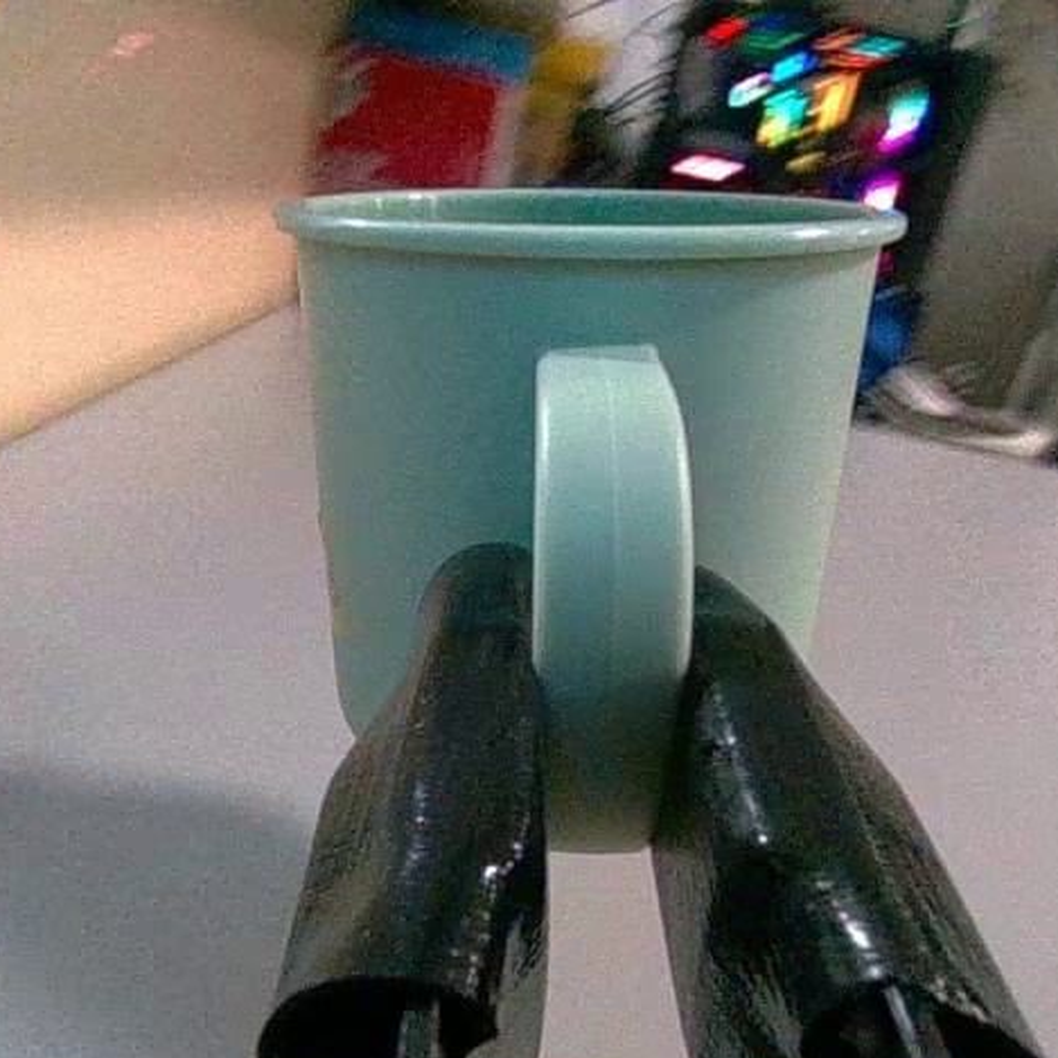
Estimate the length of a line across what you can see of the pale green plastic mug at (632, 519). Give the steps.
True span ≈ 6.9 cm
Edges: (321, 519), (829, 519)
Span in pixels = 829 − 321 = 508 px
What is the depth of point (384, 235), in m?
0.095
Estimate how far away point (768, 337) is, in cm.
9.7
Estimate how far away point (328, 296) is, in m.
0.110
